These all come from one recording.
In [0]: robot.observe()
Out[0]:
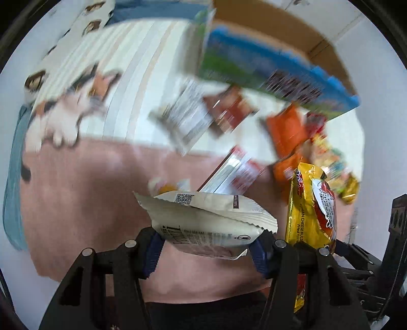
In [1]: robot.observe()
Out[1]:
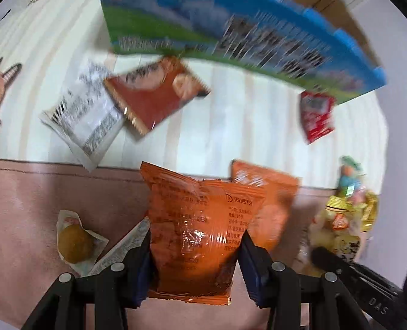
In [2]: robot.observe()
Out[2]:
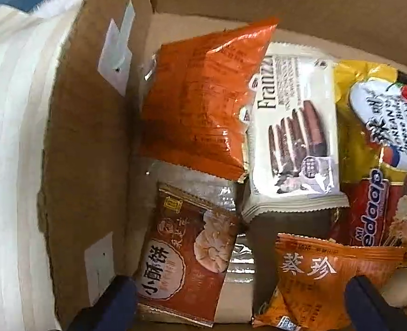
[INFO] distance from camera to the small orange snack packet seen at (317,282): 14.4 cm
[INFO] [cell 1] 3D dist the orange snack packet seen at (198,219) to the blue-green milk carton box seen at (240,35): 16.8 cm
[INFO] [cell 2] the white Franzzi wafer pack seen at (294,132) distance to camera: 17.2 cm
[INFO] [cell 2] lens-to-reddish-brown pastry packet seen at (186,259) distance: 18.2 cm
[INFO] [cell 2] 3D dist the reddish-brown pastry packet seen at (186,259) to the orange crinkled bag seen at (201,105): 10.0 cm
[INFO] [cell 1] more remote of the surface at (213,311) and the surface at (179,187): The surface at (213,311)
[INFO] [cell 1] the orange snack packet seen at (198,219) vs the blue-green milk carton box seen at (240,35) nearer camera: The orange snack packet
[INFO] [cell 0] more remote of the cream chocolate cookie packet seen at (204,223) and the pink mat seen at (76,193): The pink mat
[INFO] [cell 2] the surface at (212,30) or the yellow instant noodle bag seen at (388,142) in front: The yellow instant noodle bag seen at (388,142)
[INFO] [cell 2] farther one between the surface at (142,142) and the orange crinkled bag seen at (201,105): The surface at (142,142)
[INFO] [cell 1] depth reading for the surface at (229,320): 22.0 cm
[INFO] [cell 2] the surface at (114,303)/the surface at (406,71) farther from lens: The surface at (406,71)
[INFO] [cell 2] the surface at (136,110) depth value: 19.1 cm
